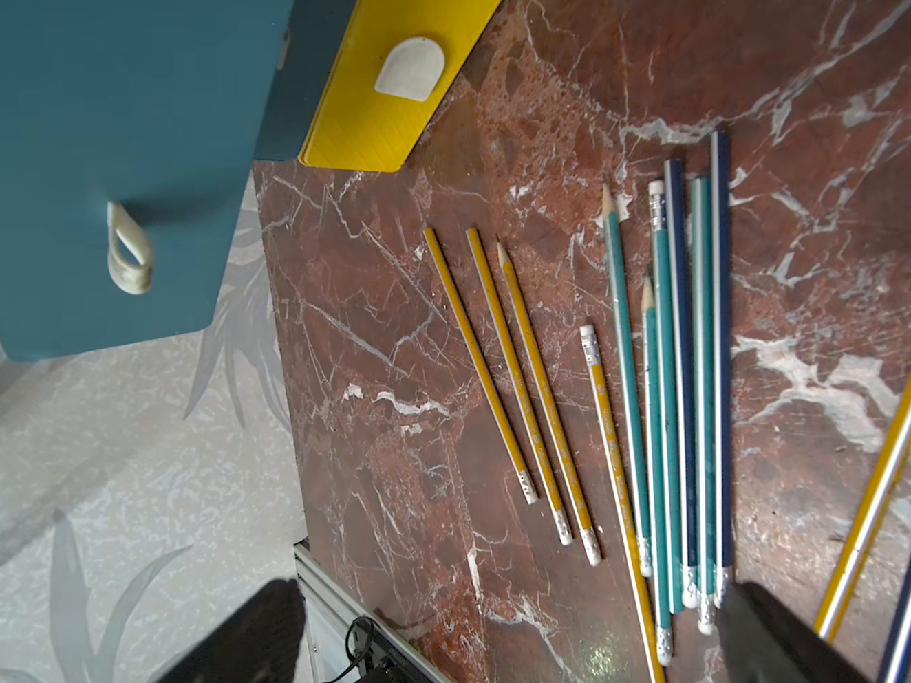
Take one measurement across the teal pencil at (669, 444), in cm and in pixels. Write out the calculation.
True span ≈ 18.9 cm
Endpoints: (658, 179), (677, 612)
Apparent span = sqrt((677 - 658)^2 + (612 - 179)^2) = 433 px
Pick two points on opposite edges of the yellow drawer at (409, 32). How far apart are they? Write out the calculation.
True span ≈ 6.9 cm
Endpoints: (357, 1), (462, 63)
Apparent span = sqrt((462 - 357)^2 + (63 - 1)^2) = 122 px
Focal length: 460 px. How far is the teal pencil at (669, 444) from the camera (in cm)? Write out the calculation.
Distance from the camera = focal length * true span / apparent span = 460 * 18.9 / 433 = 20.1 cm
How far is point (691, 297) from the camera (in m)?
0.201
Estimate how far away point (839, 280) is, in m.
0.163
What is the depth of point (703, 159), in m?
0.191
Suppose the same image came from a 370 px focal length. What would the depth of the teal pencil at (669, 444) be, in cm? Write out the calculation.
Distance from the camera = focal length * true span / apparent span = 370 * 18.9 / 433 = 16.2 cm
